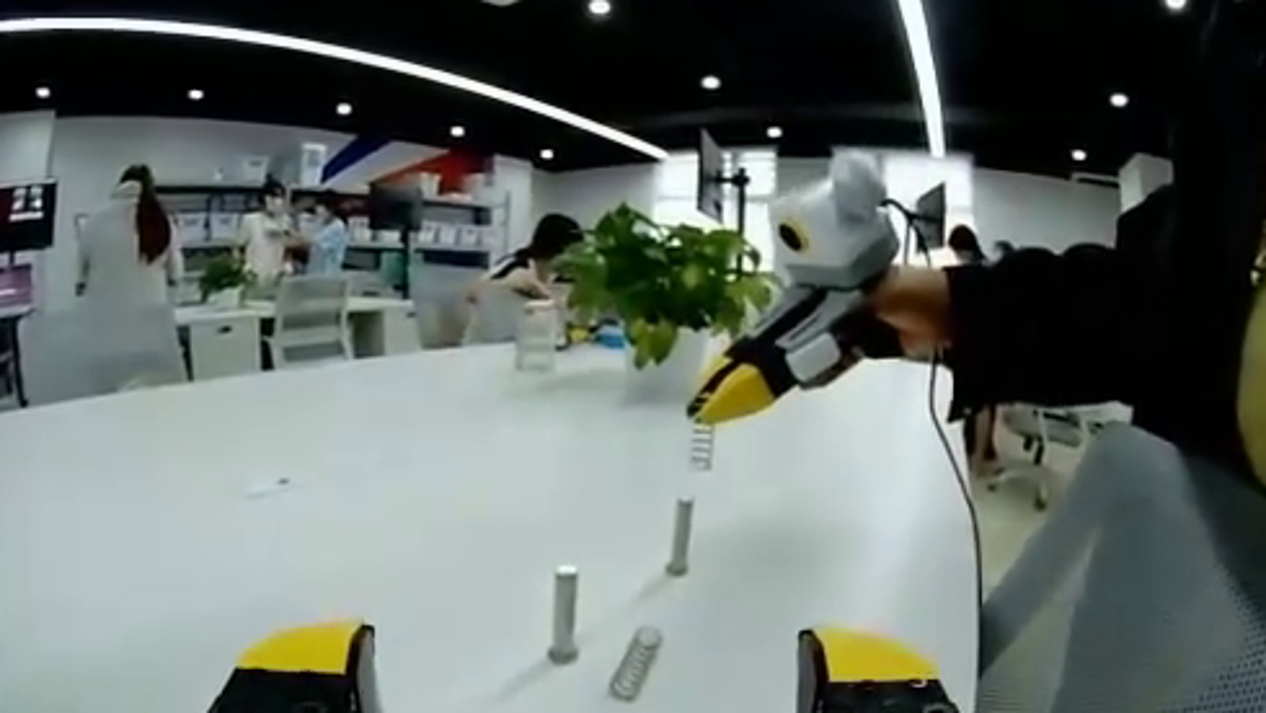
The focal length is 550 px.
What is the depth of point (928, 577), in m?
0.357
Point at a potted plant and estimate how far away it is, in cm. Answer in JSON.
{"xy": [662, 280], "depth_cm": 87.9}
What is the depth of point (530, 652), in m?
0.282
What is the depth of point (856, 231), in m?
0.309
